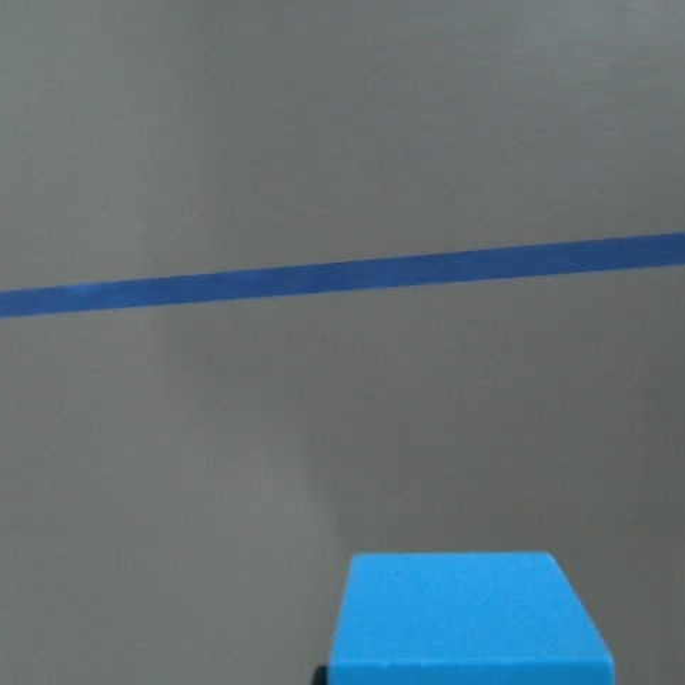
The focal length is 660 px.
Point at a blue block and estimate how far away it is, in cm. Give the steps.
Position in the image: (428, 620)
Edges: (340, 618), (590, 618)
Size in the image = 590 - 340 = 250 px
Physical size ≈ 4.5 cm
Depth = focal length × physical size / size in the image = 660 × 4.5 / 250 = 11.9 cm
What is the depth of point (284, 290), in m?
0.234
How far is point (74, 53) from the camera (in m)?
0.246
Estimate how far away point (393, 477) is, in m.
0.229
